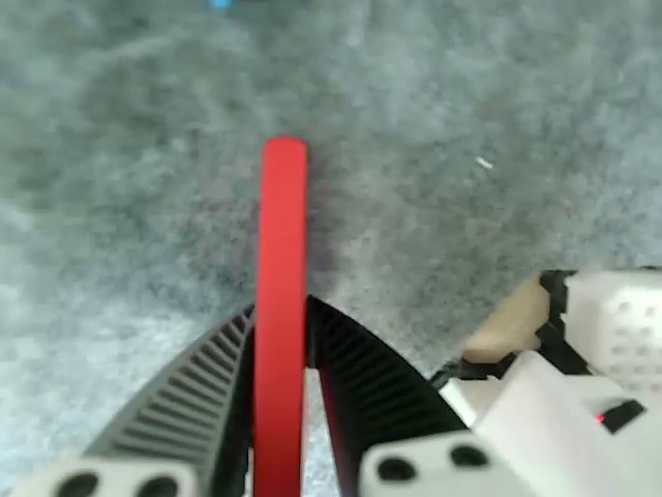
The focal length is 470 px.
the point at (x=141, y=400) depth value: 8.6 centimeters
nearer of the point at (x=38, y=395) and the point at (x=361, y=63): the point at (x=361, y=63)
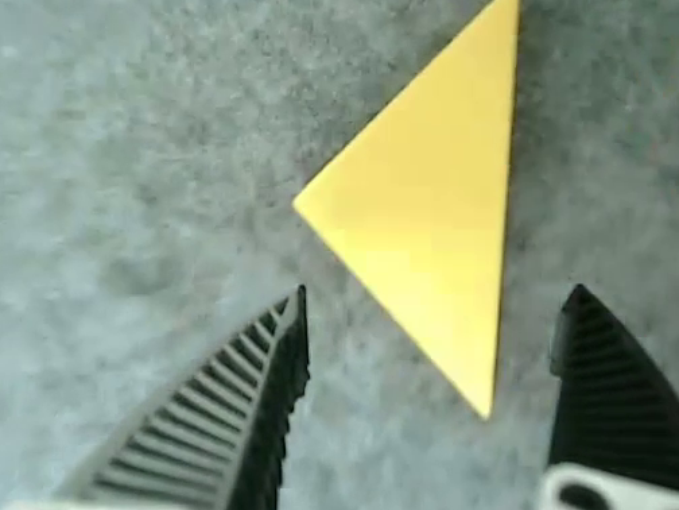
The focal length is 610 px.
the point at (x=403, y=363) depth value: 14.8 centimeters
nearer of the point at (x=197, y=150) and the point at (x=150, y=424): the point at (x=150, y=424)
